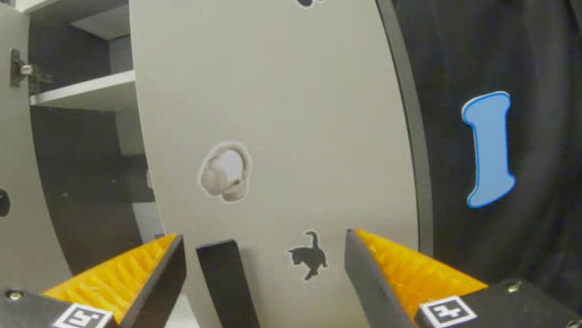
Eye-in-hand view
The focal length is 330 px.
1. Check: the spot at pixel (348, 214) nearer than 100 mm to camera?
no
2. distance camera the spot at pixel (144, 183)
Approximately 633 mm.
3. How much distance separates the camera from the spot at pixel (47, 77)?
Depth: 372 mm.
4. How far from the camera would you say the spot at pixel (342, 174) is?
299 mm or so.
